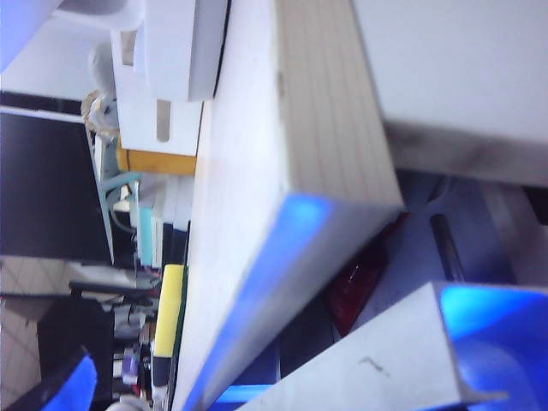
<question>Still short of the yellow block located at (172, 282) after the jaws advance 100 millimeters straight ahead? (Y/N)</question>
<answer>Y</answer>
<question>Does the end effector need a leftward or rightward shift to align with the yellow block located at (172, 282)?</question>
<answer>left</answer>
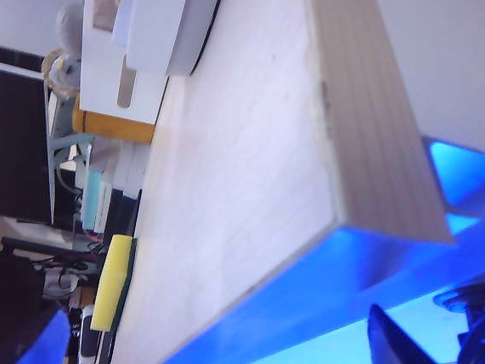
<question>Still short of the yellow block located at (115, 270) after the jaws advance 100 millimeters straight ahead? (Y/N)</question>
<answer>Y</answer>
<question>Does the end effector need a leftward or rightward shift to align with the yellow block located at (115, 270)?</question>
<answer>left</answer>
